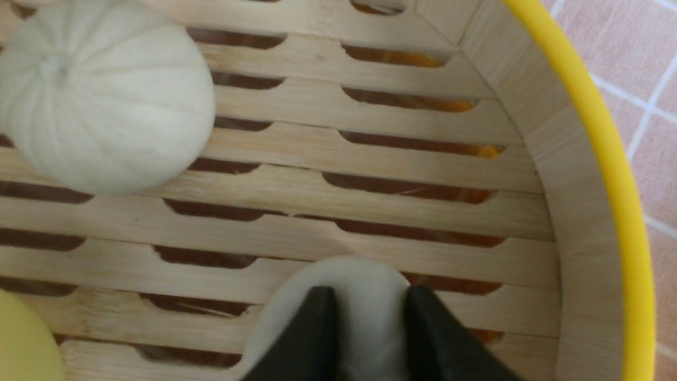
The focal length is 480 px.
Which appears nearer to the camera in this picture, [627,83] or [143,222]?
[143,222]

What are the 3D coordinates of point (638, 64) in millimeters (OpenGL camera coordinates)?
(112, 52, -186)

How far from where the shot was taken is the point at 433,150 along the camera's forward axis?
0.150 metres

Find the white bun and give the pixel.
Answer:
(344, 280)

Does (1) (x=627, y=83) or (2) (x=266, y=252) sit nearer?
(2) (x=266, y=252)

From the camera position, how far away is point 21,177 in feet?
0.481

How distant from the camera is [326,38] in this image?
0.156 metres

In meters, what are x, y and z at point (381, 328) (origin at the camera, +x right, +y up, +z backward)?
(0.008, -0.032, -0.120)

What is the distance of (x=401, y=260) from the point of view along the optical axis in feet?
0.470

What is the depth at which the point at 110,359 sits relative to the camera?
138 millimetres

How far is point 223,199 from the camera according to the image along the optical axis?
148 millimetres

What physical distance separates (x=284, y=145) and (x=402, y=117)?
3.8 centimetres

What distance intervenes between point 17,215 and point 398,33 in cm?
13.0

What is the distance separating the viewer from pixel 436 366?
0.090m

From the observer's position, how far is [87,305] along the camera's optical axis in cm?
14.1

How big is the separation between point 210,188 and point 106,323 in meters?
0.049

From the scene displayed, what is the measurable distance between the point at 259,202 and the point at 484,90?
0.260 ft
